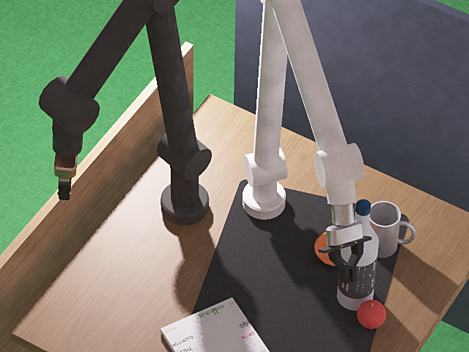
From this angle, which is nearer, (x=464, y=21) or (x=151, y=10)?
(x=151, y=10)

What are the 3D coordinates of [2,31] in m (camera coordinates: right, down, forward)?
(-0.635, -0.396, 5.659)

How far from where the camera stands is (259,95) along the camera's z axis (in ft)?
13.739

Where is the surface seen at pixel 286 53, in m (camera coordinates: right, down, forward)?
(0.102, -0.242, 4.078)

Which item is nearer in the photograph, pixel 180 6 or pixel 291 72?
pixel 291 72

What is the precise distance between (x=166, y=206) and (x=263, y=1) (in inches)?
27.00

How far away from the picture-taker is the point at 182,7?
5726 mm

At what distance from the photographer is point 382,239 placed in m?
4.356

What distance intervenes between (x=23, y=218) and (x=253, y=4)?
3.201 feet

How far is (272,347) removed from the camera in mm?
4249

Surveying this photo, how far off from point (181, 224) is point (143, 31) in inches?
52.04

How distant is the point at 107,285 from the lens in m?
4.351

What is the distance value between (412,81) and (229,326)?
69.3cm

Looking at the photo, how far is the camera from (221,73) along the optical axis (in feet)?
18.264

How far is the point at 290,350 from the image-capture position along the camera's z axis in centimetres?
424.6

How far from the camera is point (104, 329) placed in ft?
14.032

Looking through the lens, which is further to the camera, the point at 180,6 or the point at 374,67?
the point at 180,6

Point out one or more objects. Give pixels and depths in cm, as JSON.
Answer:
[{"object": "bottle", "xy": [365, 267], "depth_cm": 420.4}]
